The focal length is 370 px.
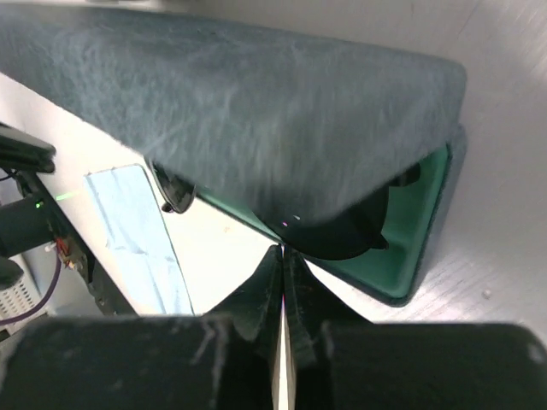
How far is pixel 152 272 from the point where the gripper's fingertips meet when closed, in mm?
201

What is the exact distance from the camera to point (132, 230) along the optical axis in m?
0.311

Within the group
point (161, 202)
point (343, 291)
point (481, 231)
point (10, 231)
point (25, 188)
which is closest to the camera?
point (481, 231)

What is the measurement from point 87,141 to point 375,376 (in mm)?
329

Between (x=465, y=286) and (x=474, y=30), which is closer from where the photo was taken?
(x=474, y=30)

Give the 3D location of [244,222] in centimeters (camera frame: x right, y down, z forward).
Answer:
(-1.7, 1.0, 20.1)

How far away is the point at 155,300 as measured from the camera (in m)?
0.337

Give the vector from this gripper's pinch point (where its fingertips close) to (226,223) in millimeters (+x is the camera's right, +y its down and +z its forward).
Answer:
(-30, -8, 63)

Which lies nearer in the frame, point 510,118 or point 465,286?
point 510,118

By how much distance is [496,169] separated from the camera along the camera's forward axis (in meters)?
0.103

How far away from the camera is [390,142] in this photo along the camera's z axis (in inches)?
2.81

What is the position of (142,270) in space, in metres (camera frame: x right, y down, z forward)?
(-0.118, 0.058, 0.330)

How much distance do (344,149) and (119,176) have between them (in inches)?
10.35

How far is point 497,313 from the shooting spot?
120 millimetres

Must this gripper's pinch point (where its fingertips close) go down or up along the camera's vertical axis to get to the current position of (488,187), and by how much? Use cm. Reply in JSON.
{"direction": "up", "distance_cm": 2.4}

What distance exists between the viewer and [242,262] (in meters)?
0.216

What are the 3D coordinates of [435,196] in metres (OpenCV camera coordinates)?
(0.051, -0.003, 0.115)

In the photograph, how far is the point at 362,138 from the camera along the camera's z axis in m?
0.065

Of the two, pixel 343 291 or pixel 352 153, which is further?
pixel 343 291

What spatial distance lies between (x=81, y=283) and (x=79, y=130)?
0.282 metres

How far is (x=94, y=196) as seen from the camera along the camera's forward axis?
341mm

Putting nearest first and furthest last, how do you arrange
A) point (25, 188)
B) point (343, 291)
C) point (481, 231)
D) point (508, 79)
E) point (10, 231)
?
point (508, 79) → point (481, 231) → point (343, 291) → point (10, 231) → point (25, 188)

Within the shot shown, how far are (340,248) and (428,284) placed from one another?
0.122ft

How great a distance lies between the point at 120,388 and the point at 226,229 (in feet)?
0.613

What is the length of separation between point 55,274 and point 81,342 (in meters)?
0.591

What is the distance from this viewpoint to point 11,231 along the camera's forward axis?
1.447ft

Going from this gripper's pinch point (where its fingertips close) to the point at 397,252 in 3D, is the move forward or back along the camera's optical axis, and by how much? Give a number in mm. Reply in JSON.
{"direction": "back", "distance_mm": 27}
